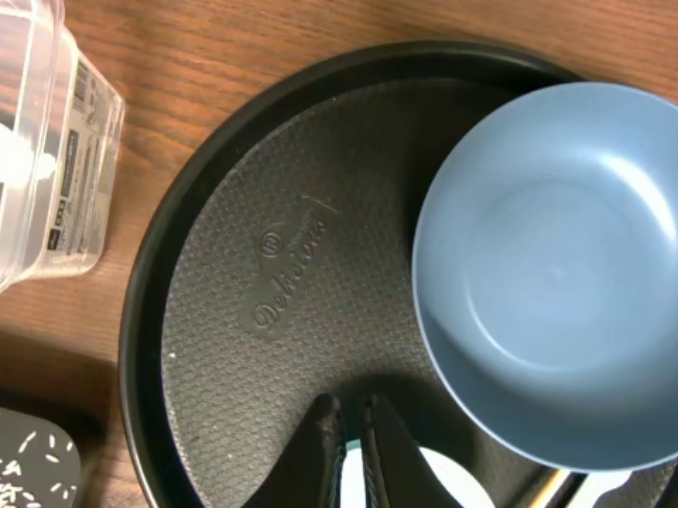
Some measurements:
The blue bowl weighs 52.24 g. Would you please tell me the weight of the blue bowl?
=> The blue bowl weighs 52.24 g.
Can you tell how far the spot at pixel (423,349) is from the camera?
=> 27.3cm.
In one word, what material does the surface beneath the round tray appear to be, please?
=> Wood.
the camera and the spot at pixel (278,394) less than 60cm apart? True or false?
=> True.
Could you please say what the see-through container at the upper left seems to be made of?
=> It seems to be made of clear plastic.
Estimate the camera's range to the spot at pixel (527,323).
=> 27.5cm.
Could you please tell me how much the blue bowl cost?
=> Sorry, I can't tell its price.
